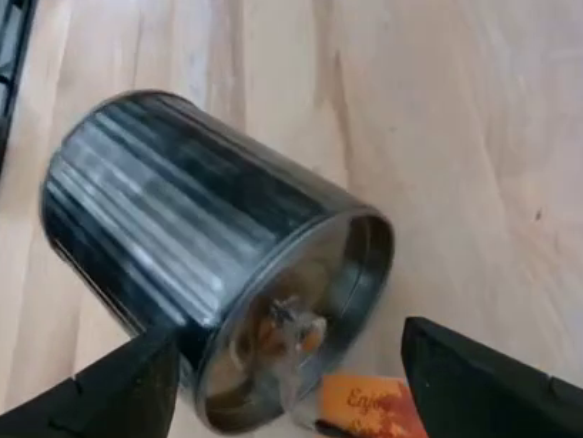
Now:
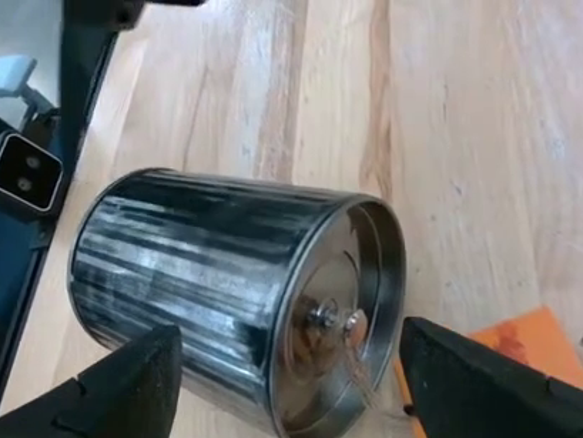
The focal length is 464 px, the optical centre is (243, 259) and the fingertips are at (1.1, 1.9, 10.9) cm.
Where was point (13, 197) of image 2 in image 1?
out of view
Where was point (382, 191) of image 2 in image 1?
[337, 112]
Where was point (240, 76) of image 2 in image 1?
[179, 18]
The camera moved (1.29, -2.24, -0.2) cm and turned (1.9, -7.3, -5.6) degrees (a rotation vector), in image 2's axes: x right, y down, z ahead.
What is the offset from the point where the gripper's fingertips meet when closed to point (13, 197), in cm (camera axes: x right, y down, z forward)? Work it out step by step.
Match in image 1: out of view, so can't triangulate
Estimated depth ≈ 30.1 cm
Right of the camera ≈ -15.1 cm
Down from the camera ≈ -4.1 cm
Offset = (right, down, depth) - fingertips = (-15.1, -4.1, 30.1) - (1.1, 1.9, 10.9) = (-16.2, -6.0, 19.2) cm
Would closing now pinch that exact spot? no
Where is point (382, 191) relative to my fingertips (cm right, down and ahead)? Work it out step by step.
Match in image 1: (337, 112)
Lens distortion: small
With the camera's turn undone = (337, 112) rotated by (-1.9, 7.3, 5.6) degrees = (413, 137)
Disparity in y = 137 - 191 = -54 px
Pixels from centre = 137 - 259 = -122 px
Depth = (focal length · move down - pixels from centre · move ahead) / disparity = (464 · (-2.24) - (-122) · (-0.2)) / (-54) = (-1039.36 - 24.4) / (-54) = -1063.76 / (-54) = 19.7 cm
Right of the camera = (x - centre x) · depth / focal length = (382 - 243) · 19.7 / 464 = 5.9 cm
Down from the camera = (y - centre y) · depth / focal length = (191 - 259) · 19.7 / 464 = -2.9 cm
Offset = (right, down, depth) - fingertips = (5.9, -2.9, 19.7) - (1.1, 1.9, 10.9) = (4.8, -4.8, 8.8) cm
Would closing now pinch that exact spot? no
